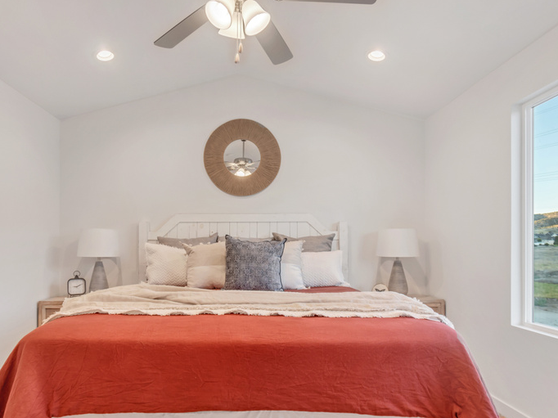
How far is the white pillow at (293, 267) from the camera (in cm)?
279.4
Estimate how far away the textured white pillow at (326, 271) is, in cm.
295.9
